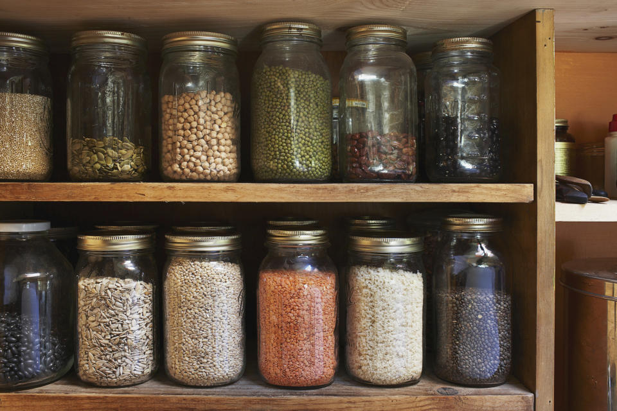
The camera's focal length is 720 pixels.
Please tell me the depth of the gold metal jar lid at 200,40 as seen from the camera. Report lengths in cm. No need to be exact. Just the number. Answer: 83
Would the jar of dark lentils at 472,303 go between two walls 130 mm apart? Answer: yep
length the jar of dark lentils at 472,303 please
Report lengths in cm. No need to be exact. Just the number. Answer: 20
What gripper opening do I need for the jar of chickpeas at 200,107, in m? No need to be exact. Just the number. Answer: 0.09
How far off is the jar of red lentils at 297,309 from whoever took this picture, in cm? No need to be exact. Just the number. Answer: 81
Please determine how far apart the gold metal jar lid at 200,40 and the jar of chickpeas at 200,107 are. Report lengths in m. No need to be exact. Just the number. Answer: 0.08
